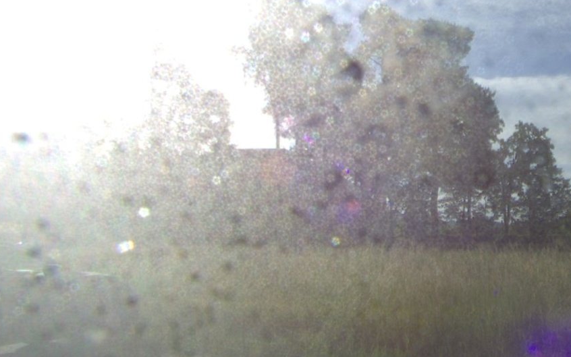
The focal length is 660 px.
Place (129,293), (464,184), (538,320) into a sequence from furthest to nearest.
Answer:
1. (464,184)
2. (129,293)
3. (538,320)

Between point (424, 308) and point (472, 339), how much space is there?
2.58 feet

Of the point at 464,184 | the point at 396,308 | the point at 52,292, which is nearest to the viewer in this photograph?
the point at 396,308

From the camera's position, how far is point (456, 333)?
7.83 metres

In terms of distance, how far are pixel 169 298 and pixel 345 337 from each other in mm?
3913

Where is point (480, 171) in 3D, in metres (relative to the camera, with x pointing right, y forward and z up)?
(14.69, 48.94, 0.63)

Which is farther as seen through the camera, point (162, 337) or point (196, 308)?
point (196, 308)

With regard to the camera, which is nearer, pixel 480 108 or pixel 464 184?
pixel 480 108

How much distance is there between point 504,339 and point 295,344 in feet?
9.52

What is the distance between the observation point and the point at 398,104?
53.2 metres

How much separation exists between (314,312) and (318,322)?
216mm

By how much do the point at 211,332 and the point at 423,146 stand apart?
49.6 metres

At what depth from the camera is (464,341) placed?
300 inches

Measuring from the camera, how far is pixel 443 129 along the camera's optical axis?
55738mm

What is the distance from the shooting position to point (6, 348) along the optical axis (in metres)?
10.7

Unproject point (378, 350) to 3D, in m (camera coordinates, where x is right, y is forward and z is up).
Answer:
(1.09, 7.73, -1.96)

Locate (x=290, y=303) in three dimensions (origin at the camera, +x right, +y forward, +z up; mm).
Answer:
(92, 10695, -1910)

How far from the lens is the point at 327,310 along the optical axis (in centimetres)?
1005

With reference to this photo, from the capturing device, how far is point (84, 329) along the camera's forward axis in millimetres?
10050

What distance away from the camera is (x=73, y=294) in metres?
9.90

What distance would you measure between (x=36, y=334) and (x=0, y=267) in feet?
5.32

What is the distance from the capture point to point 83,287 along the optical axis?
1003 centimetres

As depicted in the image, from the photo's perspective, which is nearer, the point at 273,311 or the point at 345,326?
the point at 345,326
